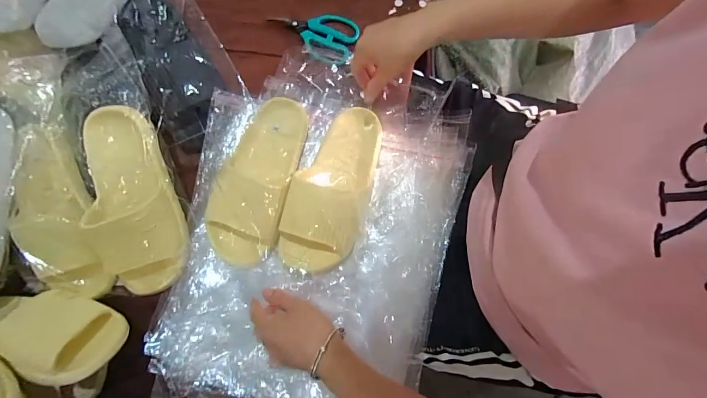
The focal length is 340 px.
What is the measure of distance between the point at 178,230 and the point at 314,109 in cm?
25.9

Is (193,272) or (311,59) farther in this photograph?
(311,59)

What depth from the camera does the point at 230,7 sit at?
0.58 metres

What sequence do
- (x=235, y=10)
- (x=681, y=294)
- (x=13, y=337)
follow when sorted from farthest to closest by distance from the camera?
(x=235, y=10) → (x=13, y=337) → (x=681, y=294)

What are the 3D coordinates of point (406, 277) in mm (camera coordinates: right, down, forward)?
(69, 103, 442)

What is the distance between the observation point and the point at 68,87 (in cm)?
46.7

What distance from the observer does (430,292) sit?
1.411 ft

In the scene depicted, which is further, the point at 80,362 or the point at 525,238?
the point at 80,362

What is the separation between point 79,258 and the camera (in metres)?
0.45

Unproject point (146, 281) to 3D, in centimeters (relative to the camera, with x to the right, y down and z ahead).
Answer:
(-29.3, 11.7, 48.1)

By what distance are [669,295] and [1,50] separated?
0.75m

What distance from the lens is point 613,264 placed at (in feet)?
0.65

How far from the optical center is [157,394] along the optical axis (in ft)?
1.43

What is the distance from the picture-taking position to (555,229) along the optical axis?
0.25 m

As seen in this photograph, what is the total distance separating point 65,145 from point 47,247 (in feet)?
0.45

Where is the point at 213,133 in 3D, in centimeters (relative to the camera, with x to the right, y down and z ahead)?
(-20.9, -9.8, 50.7)

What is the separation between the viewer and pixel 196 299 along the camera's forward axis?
461mm

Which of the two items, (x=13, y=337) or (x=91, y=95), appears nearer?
(x=13, y=337)

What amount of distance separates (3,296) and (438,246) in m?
0.61

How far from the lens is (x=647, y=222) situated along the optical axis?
0.18m

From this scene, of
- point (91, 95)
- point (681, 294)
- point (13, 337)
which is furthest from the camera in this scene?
point (91, 95)

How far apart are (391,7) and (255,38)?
236 millimetres

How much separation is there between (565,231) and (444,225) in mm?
195
